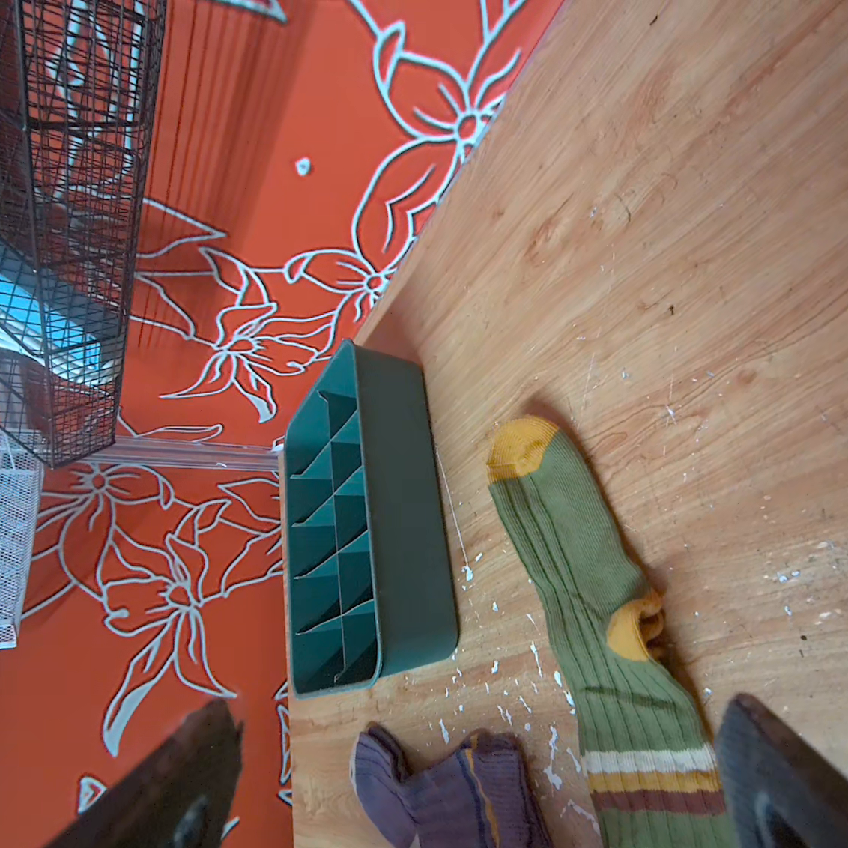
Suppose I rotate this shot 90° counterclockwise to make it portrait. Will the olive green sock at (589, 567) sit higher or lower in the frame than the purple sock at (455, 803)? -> Higher.
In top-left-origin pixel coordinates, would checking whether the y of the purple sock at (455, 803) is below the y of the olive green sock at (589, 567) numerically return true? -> No.
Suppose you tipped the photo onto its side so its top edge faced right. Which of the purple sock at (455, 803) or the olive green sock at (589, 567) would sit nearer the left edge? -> The purple sock.
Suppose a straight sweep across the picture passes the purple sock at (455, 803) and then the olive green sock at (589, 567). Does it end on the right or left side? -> Right.
